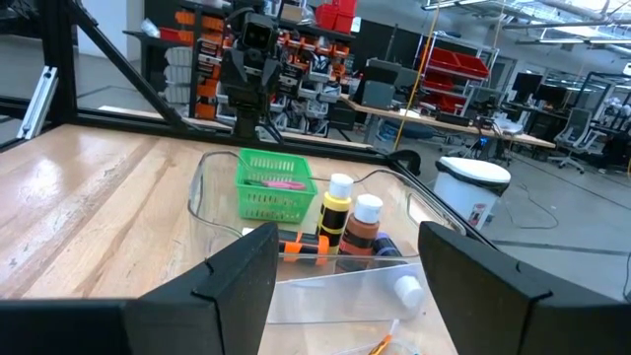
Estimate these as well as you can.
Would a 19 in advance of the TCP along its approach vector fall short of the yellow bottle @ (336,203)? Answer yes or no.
no
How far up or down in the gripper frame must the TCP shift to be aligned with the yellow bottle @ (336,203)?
down by 103 mm
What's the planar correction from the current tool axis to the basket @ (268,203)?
left by 77 mm, then down by 130 mm
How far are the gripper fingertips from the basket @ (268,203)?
roughly 336 mm
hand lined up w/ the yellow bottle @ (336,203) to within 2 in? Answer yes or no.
no
